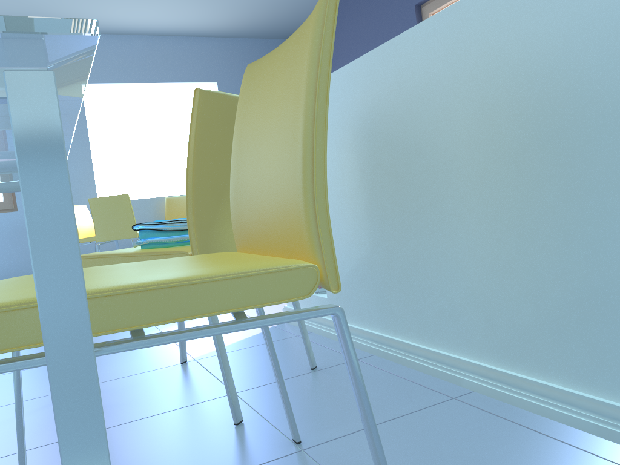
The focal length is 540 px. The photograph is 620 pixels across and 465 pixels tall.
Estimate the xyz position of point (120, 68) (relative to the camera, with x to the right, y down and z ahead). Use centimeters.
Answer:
(-205, -178, 581)

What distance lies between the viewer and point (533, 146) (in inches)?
37.1

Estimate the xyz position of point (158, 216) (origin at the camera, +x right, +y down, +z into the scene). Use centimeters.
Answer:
(-169, -18, 598)

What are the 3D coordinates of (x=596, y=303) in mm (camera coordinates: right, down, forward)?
(466, 116, 874)

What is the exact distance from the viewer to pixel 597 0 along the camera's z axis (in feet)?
2.64

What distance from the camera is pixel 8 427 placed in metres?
1.27

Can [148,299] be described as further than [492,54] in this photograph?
No

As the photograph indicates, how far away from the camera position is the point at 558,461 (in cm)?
83

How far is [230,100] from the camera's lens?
3.80ft

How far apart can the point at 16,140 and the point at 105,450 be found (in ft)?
0.75

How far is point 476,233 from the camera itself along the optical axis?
3.59ft

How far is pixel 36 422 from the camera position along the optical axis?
1.28m

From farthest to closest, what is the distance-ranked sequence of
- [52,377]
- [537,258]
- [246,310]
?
[246,310]
[537,258]
[52,377]

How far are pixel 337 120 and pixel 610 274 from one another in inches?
34.7

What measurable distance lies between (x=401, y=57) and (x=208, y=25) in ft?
16.9

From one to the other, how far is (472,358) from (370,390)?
0.79ft

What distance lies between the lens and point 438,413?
1.05 meters

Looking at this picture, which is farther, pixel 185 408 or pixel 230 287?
pixel 185 408

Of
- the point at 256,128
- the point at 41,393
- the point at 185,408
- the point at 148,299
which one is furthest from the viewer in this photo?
the point at 41,393

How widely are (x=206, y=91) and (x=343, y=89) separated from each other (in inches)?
19.7

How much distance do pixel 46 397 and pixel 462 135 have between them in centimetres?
127

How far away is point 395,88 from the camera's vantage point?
1.27m

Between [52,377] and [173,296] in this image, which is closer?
[52,377]
